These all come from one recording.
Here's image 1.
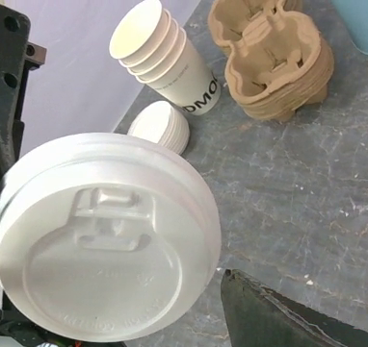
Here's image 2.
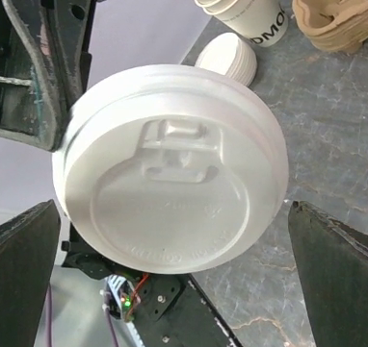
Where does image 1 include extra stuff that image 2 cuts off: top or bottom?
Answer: Top.
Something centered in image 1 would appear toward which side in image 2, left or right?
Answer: Right.
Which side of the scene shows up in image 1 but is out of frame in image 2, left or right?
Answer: Right.
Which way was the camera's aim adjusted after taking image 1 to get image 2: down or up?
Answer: Down.
